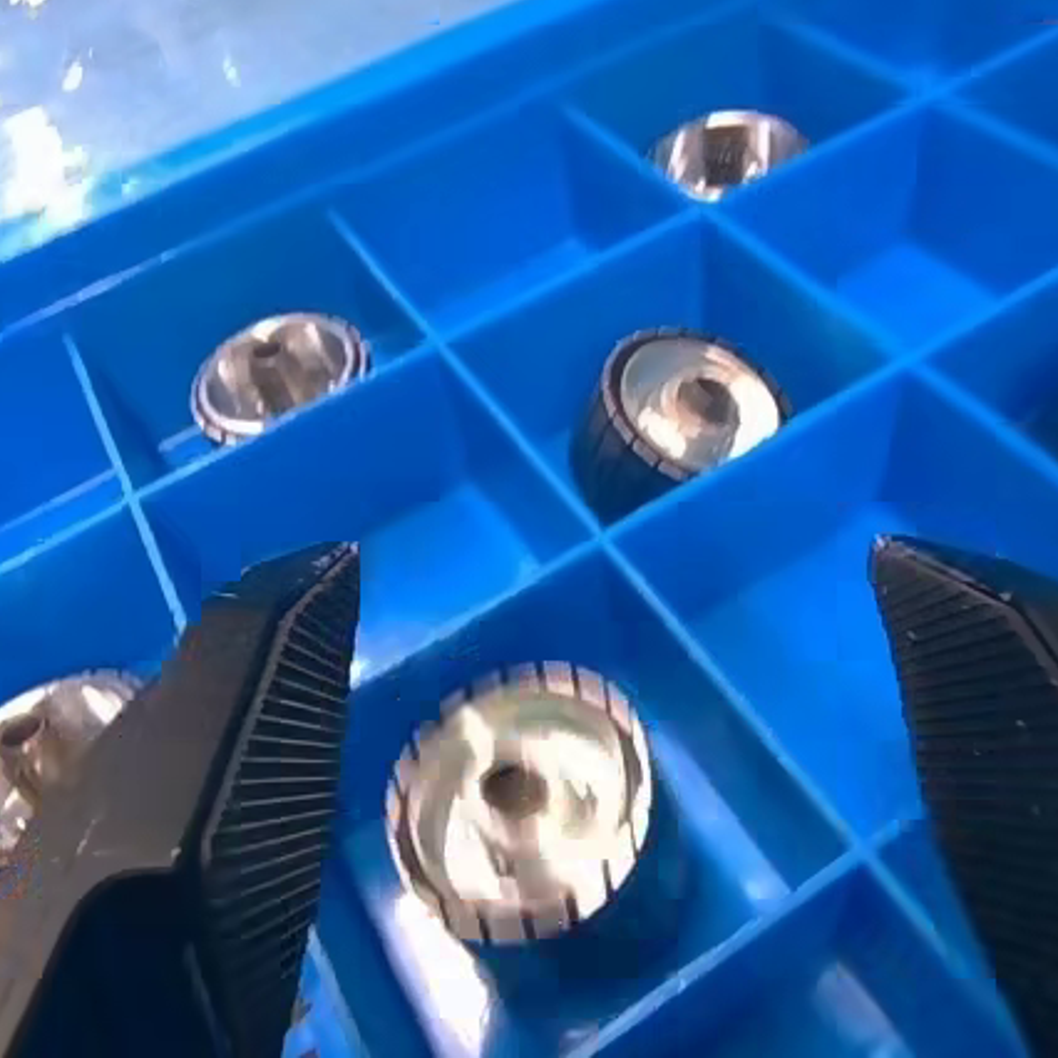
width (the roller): 3.8 cm
